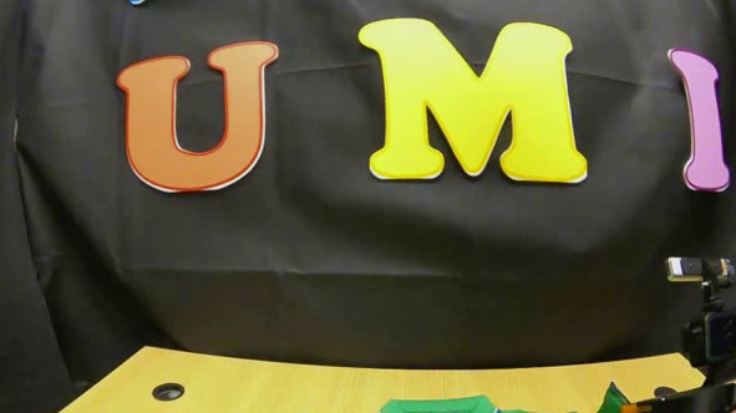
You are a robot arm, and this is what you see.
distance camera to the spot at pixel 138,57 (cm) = 62
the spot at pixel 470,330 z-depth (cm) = 60
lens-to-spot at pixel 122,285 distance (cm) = 62
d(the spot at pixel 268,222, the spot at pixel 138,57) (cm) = 45
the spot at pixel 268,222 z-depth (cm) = 60
